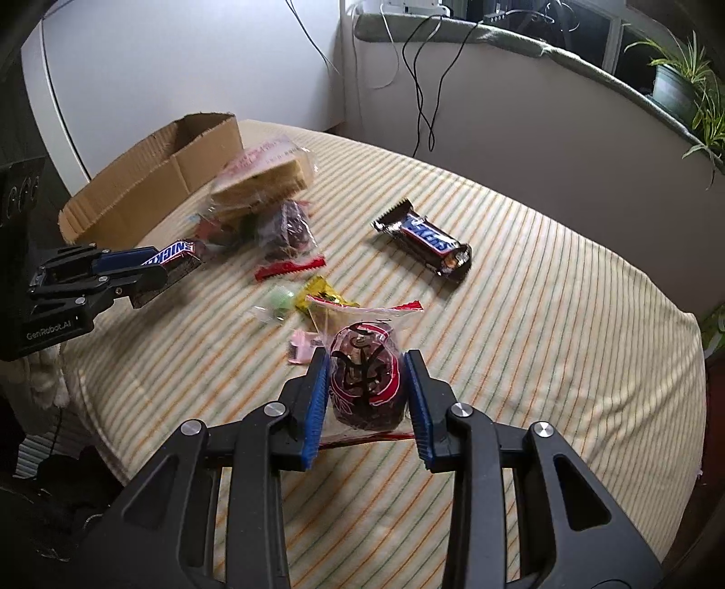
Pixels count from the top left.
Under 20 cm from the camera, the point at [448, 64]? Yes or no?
no
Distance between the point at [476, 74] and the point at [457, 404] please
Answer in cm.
Just about 57.7 cm.
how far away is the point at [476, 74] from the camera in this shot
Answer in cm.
39.1 cm or so.
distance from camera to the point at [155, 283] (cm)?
Looks like 15.2 cm.
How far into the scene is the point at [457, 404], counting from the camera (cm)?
The camera is 7.8 cm from the point at [457, 404].
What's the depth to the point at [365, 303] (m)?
Roughly 0.191 m.
